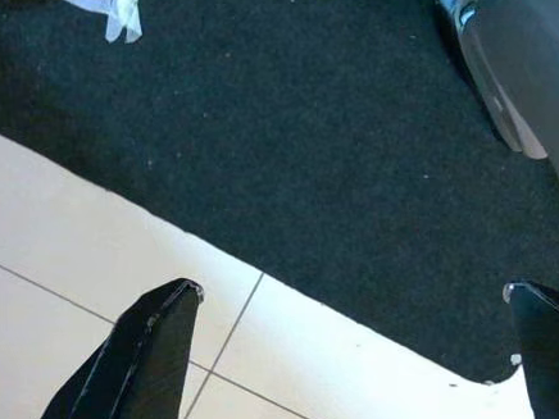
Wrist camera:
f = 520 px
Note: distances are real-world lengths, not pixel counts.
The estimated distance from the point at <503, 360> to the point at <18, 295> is 0.689 m.
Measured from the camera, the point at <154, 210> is 0.691 m away.
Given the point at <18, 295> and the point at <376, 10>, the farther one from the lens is the point at <18, 295>.
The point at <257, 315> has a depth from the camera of 0.717 m.
